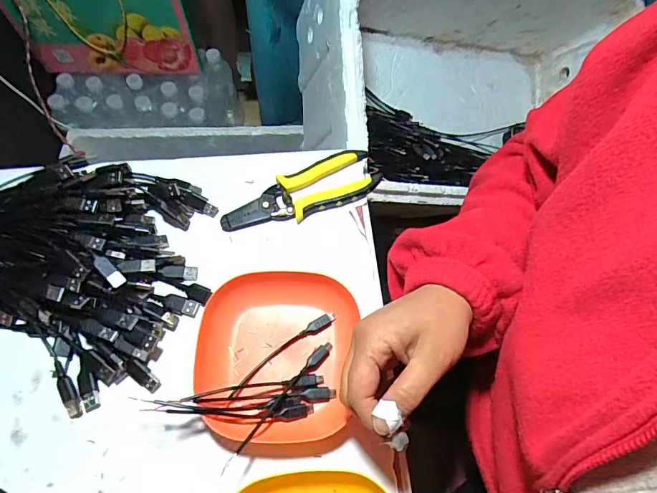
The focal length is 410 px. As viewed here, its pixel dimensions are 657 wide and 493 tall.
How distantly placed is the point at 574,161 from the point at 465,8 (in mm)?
493

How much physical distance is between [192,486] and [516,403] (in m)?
0.26

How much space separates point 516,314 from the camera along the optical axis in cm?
29.3

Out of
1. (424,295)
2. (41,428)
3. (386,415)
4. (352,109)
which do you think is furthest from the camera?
(352,109)

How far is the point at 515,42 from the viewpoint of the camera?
74.7 centimetres

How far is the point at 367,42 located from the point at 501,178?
443 millimetres

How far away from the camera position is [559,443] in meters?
0.24

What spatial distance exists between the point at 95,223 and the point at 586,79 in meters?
0.41

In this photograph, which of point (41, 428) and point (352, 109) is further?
point (352, 109)

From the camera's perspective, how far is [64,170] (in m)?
0.40

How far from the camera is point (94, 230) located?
382 mm

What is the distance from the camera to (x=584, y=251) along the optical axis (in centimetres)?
24.4

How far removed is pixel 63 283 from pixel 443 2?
0.65 metres

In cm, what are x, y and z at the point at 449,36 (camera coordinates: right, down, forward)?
(21.3, -37.1, 71.9)

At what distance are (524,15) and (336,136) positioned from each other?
0.41 m

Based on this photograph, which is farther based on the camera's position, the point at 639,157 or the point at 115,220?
the point at 115,220

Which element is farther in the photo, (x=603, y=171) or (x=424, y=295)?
(x=424, y=295)

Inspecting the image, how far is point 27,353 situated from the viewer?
14.38 inches

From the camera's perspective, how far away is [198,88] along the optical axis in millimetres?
854

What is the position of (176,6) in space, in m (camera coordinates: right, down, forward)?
(-0.270, -0.427, 0.725)

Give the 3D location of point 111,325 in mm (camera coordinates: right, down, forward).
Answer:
(-187, 68, 352)

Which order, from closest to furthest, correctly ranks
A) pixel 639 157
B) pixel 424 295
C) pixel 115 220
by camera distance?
1. pixel 639 157
2. pixel 424 295
3. pixel 115 220

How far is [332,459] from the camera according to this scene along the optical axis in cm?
33.5
